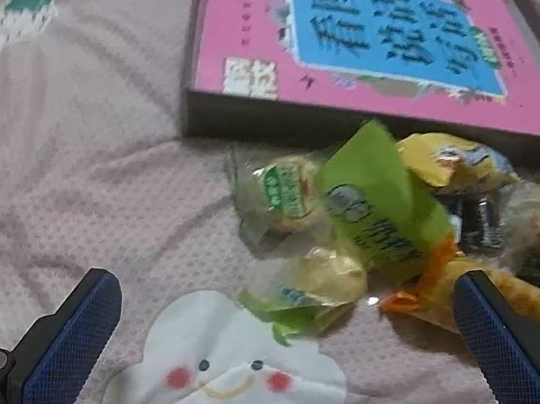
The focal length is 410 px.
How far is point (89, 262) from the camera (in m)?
0.15
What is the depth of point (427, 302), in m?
0.16
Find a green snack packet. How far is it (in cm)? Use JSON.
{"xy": [381, 207], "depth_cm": 15.3}
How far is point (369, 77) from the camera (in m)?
0.25
